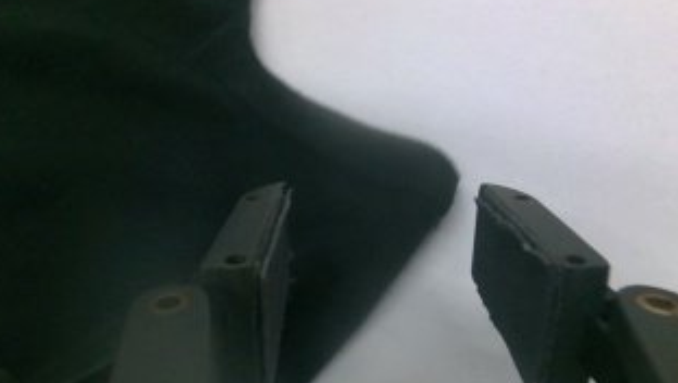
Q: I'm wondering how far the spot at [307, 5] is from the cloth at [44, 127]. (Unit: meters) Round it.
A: Around 0.12m, point to point.
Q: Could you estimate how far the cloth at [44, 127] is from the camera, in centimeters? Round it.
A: Around 18cm.
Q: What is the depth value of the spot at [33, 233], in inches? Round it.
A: Somewhere near 6in.
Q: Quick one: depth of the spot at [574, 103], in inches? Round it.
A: Looks like 7in.
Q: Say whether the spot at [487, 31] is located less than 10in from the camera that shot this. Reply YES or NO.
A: YES
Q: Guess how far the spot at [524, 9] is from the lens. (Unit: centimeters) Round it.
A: About 19cm.
